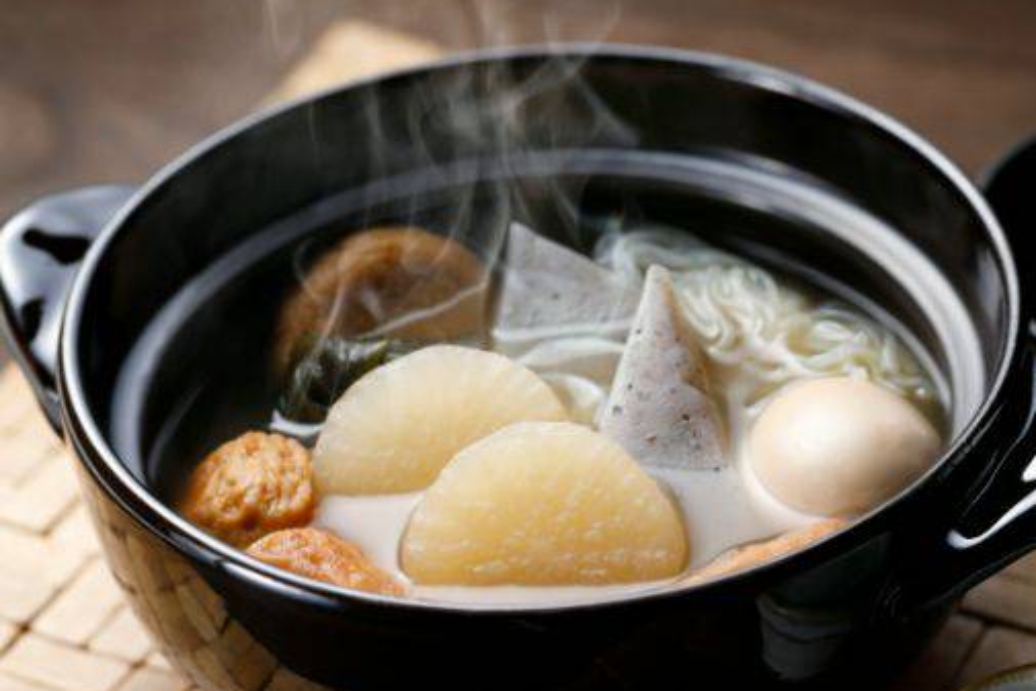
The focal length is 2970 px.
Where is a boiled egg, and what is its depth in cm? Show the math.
Pixel: (840, 445)
Edge pixels: (749, 452), (940, 439)
Apparent span = √((940 - 749)² + (452 - 439)²) = 191 px
Real span ≈ 4.6 cm
Depth = focal length × real span / apparent span = 2970 × 4.6 / 191 = 71.5 cm
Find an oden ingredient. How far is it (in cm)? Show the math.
Pixel: (544, 515)
Edge pixels: (411, 517), (678, 511)
Apparent span = √((678 - 411)² + (517 - 511)²) = 267 px
Real span ≈ 6.2 cm
Depth = focal length × real span / apparent span = 2970 × 6.2 / 267 = 69.0 cm
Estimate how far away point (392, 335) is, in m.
0.769
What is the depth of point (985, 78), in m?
1.030
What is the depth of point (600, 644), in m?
0.625
